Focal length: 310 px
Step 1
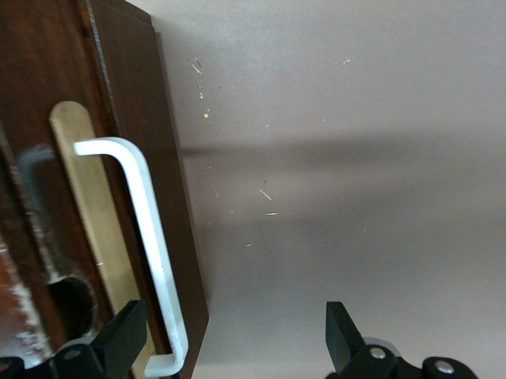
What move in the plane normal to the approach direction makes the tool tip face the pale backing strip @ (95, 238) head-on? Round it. 0.08 meters to the left and 0.04 meters up to line up with the pale backing strip @ (95, 238).
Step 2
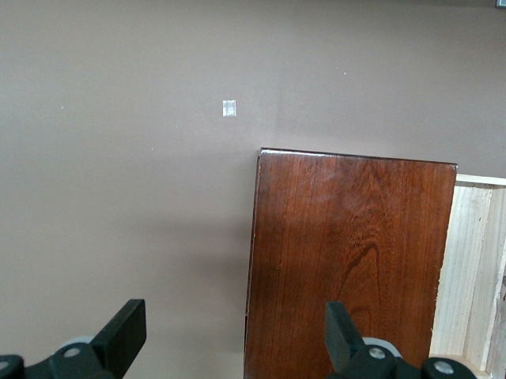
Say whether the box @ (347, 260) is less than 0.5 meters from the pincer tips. yes
